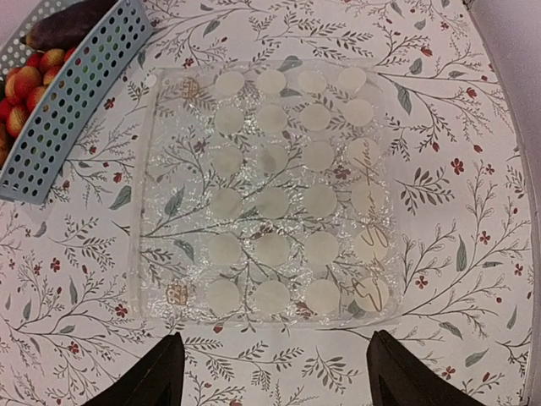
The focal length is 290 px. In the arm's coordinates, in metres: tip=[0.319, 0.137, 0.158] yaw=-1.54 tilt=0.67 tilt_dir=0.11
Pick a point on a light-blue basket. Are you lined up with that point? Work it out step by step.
Light-blue basket: pixel (47, 137)
Where the gripper would land if lowered straight down: (286, 300)
Gap right in the picture ≈ -0.248 m
Gap up in the picture ≈ 0.159 m
Picture right, in the arm's axes = (cos(yaw), sin(yaw)) = (cos(-1.54), sin(-1.54)) = (0.031, -1.000)
Picture up, in the arm's axes = (-sin(yaw), cos(yaw)) = (1.000, 0.031)
Move = gap right * picture right + gap up * picture up = -0.248 * (0.031, -1.000) + 0.159 * (1.000, 0.031) = (0.151, 0.253) m
New position = tip + move = (0.319, 0.137) + (0.151, 0.253) = (0.470, 0.390) m
Length of the move = sqrt(0.151^2 + 0.253^2) = 0.295 m
Lined up (within 0.02 m)? 0.295 >= 0.02, so no
